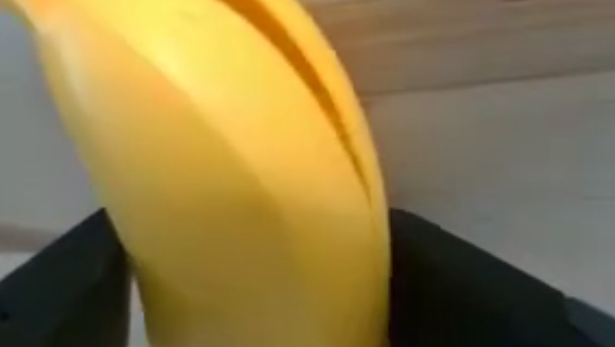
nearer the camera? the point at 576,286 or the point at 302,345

The point at 302,345.

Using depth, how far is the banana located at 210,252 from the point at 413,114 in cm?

3.4 cm.

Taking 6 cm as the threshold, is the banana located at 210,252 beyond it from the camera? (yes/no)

Yes.

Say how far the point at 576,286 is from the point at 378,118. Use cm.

4.0 cm.

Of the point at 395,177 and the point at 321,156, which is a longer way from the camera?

The point at 395,177.

